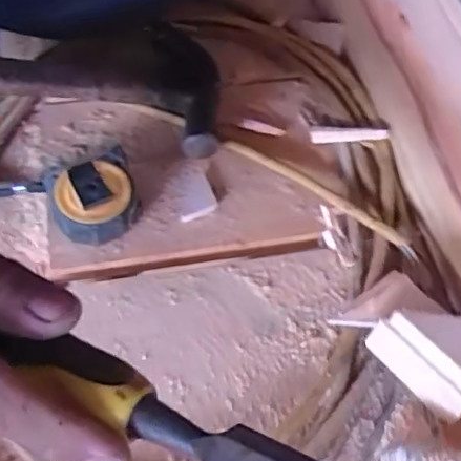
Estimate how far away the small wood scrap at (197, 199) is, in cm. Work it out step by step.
Edge pixels: (191, 170), (191, 222)
Actual size ≈ 3.8 cm
Size in the image = 222 − 170 = 52 px
Focal length ≈ 610 px
Depth = focal length × actual size / size in the image = 610 × 3.8 / 52 = 44.6 cm
